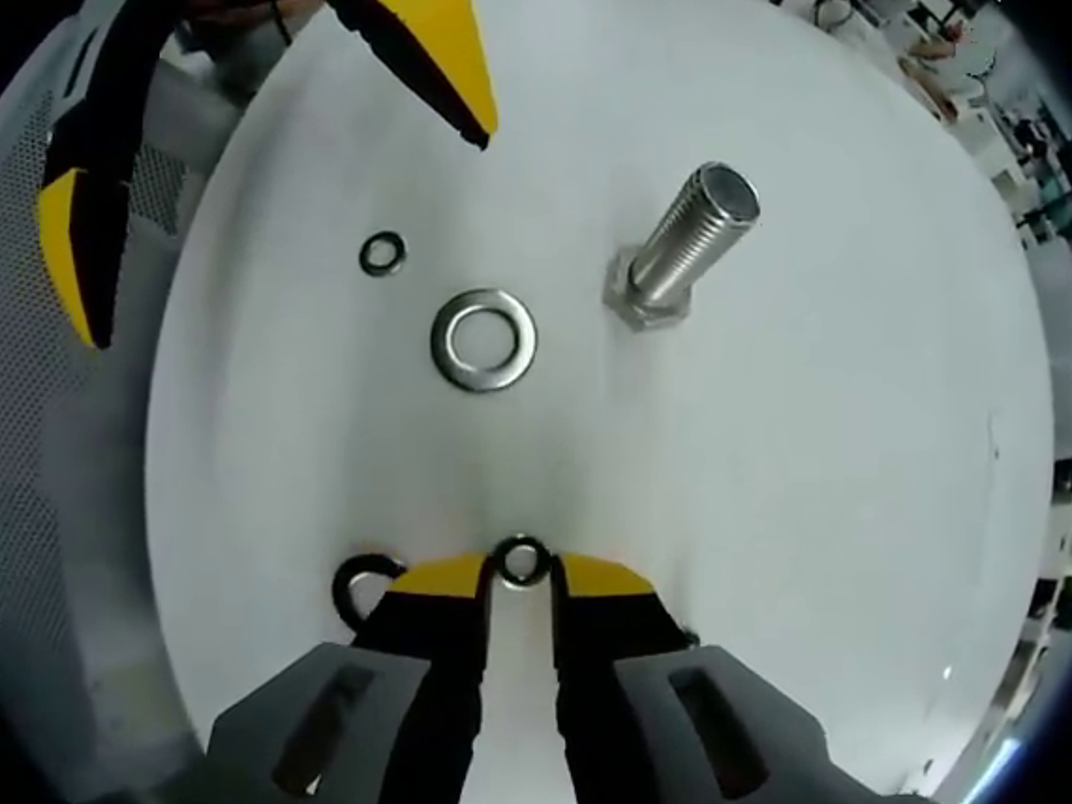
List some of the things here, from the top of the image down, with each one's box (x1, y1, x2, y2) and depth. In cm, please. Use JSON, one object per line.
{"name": "silver metal bolt", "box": [605, 162, 760, 331], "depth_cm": 11.6}
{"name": "silver flat washer", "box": [430, 287, 537, 393], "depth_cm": 13.2}
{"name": "small black ring", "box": [330, 552, 407, 631], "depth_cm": 12.1}

